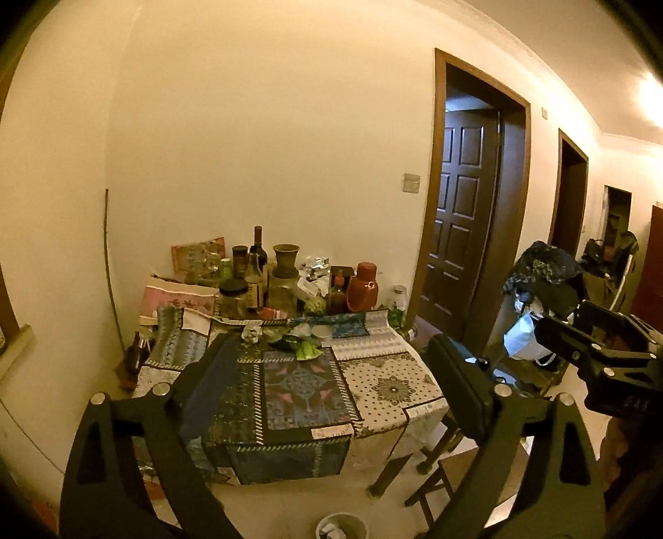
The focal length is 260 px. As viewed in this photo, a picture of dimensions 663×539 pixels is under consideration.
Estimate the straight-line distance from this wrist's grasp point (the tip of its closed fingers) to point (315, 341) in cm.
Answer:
59.4

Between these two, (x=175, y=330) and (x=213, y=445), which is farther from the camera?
(x=175, y=330)

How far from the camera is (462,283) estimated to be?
181.7cm

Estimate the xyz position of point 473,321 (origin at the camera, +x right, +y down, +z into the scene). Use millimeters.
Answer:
(1105, 433, 1743)

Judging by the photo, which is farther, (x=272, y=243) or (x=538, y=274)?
(x=538, y=274)

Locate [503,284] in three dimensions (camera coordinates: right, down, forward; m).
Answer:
(1.189, 0.125, 1.480)

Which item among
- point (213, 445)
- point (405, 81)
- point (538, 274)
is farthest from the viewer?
point (538, 274)

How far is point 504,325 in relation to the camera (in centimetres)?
155.0

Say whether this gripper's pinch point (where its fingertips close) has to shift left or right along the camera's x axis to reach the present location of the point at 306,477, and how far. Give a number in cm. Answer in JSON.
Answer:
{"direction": "left", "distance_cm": 6.3}

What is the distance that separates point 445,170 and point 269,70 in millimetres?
1586

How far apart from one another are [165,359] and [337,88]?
111.2 cm

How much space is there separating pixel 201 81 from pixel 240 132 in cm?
29.9

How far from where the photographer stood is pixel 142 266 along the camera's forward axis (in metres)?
0.87

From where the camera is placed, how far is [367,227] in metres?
1.09

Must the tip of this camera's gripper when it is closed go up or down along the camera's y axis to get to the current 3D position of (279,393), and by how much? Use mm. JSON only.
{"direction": "down", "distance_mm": 249}

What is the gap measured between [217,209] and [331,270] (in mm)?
500

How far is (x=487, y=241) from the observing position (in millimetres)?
1594

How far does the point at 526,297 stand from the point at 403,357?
1.17m

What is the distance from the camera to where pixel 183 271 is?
88.9 cm

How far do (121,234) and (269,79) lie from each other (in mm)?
873

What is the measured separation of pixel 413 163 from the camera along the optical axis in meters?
1.05

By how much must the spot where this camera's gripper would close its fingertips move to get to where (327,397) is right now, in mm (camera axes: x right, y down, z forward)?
(-10, 258, 387)

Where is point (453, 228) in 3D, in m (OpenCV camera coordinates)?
(0.963, -0.301, 1.847)

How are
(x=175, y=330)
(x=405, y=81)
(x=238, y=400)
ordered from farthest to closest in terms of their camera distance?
(x=405, y=81) → (x=175, y=330) → (x=238, y=400)

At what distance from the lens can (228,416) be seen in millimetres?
424

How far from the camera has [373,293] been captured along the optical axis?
81.2cm

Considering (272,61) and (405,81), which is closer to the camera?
(272,61)
